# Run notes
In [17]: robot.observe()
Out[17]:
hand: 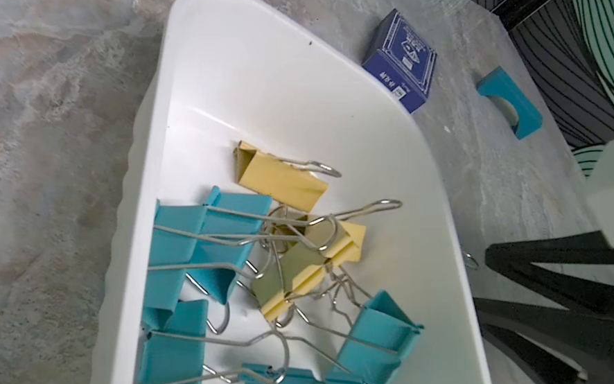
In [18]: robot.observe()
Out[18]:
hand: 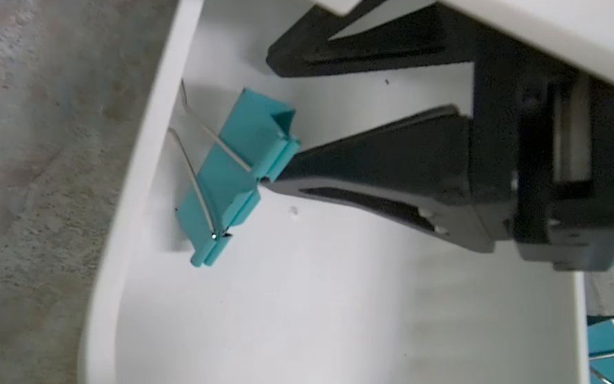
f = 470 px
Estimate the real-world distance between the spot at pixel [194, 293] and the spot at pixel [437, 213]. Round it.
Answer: approximately 8cm
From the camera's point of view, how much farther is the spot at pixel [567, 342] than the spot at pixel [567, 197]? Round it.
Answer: approximately 6cm
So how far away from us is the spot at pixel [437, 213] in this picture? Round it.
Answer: approximately 15cm
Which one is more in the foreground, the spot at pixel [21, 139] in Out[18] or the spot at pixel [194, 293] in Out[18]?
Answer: the spot at pixel [21, 139] in Out[18]
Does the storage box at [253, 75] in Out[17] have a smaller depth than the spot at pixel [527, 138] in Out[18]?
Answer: no
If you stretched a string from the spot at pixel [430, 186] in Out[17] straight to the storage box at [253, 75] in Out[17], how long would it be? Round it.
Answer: approximately 11cm
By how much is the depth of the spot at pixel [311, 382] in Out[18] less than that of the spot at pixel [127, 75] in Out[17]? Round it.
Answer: 6cm
